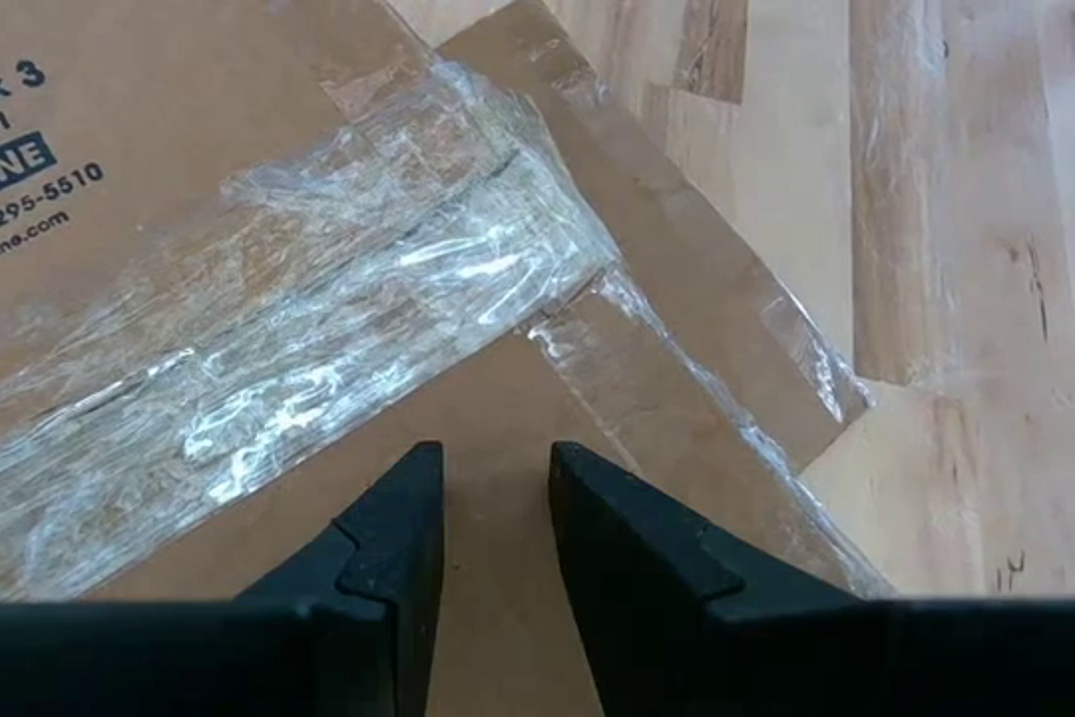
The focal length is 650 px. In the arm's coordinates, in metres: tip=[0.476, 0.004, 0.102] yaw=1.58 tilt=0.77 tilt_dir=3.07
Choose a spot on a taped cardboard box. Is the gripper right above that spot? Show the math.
Taped cardboard box: at (102, 259)
Spot straight below the gripper: (505, 476)
Error right in the picture ≈ -0.072 m
Error up in the picture ≈ 0.037 m
Picture right, in the arm's axes = (cos(yaw), sin(yaw)) = (cos(1.58), sin(1.58)) = (-0.009, 1.000)
Picture up, in the arm's axes = (-sin(yaw), cos(yaw)) = (-1.000, -0.009)
Move = error right * picture right + error up * picture up = -0.072 * (-0.009, 1.000) + 0.037 * (-1.000, -0.009) = (-0.036, -0.072) m
Goal = tip + move = (0.476, 0.004) + (-0.036, -0.072) = (0.440, -0.068) m
Length of the move = sqrt((-0.036)^2 + (-0.072)^2) = 0.080 m
Lined up (within 0.02 m)? 0.080 >= 0.02, so no
